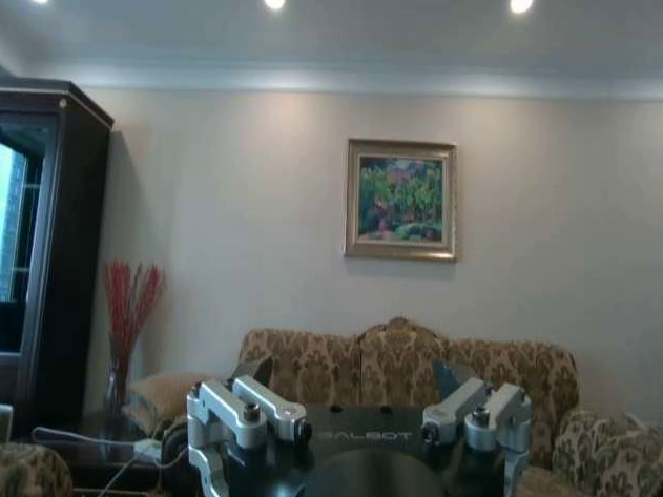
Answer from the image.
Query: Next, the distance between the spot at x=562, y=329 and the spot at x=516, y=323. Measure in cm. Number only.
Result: 31
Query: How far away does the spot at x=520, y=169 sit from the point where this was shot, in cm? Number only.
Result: 245
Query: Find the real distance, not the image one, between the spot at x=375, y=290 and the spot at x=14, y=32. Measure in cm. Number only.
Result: 301
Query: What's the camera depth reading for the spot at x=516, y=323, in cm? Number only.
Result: 230
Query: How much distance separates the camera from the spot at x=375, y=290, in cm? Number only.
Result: 237
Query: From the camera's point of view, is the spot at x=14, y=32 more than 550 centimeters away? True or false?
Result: false
